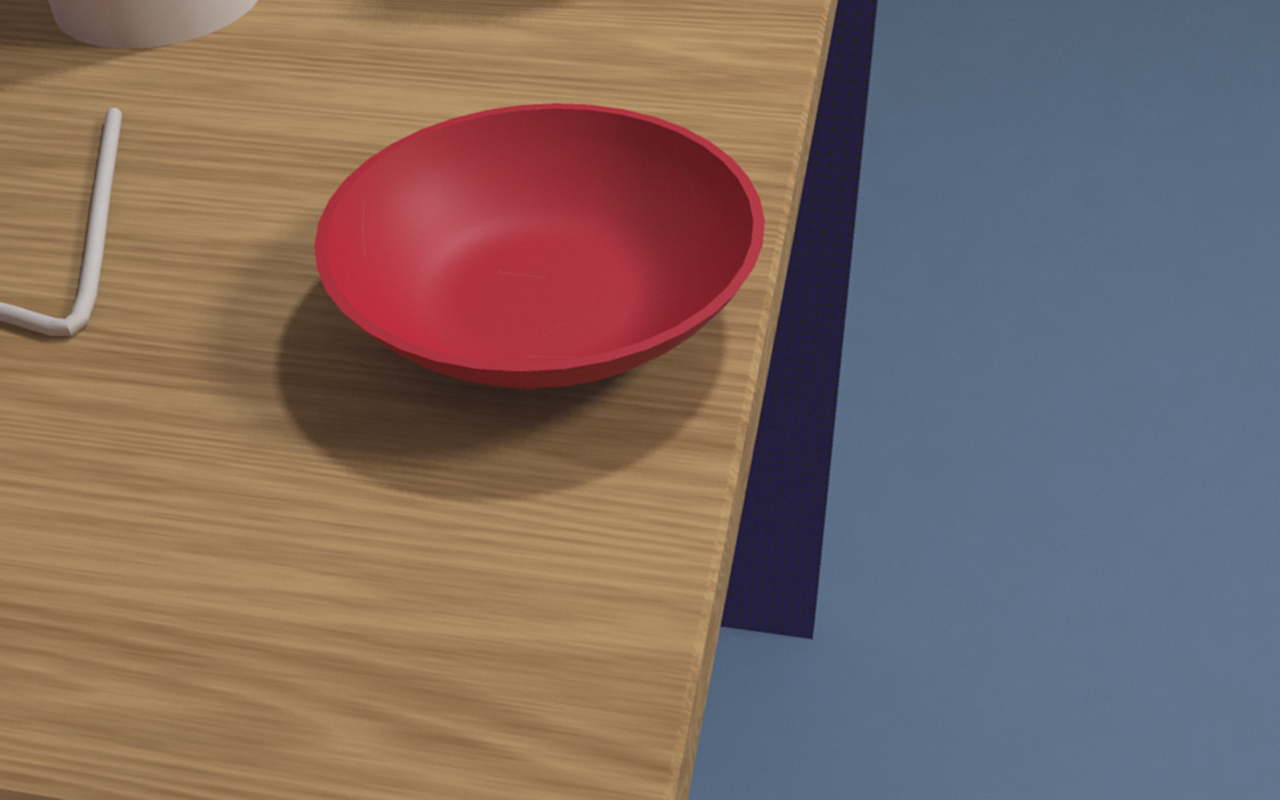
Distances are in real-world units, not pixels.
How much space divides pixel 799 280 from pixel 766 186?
2.029 ft

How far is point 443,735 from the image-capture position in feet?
0.934

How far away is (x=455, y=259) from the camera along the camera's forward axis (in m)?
0.395

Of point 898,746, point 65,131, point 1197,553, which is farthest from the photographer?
point 1197,553

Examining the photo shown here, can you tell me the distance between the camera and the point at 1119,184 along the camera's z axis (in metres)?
1.857

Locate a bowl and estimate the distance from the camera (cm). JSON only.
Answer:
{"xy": [540, 242], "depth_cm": 40.0}

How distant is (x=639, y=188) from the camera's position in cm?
40.2

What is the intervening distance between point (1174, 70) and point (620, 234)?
1.898 meters

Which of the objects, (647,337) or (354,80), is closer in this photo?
(647,337)

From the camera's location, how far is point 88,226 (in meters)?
0.411

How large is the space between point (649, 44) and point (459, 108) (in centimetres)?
7.5

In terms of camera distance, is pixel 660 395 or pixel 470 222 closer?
pixel 660 395

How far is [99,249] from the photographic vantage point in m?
0.402

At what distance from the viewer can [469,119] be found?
403 mm

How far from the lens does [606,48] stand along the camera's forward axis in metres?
0.488

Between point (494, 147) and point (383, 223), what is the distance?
0.140 feet

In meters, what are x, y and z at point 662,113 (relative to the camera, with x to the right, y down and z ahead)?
(0.007, -0.094, 0.456)

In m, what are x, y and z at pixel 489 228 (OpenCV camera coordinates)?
(-0.043, -0.049, 0.403)
